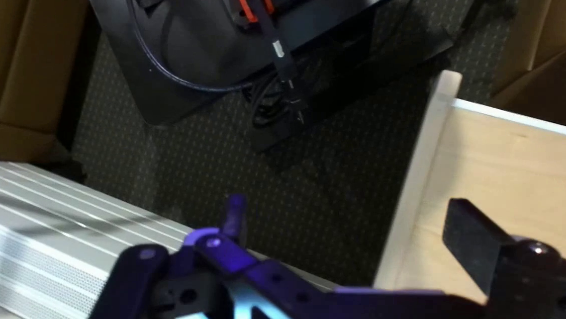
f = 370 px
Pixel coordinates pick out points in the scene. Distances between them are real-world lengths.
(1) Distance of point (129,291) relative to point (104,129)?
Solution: ~130.8 cm
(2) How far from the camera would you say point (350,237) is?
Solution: Close to 108.1 cm.
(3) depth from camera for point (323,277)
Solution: It's about 108.7 cm away.
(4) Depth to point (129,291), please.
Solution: 9.1 cm or so.
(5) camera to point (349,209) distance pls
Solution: About 108.6 cm.
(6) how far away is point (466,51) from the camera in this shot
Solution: About 102.2 cm.
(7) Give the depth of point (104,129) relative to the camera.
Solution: It's about 125.9 cm away.
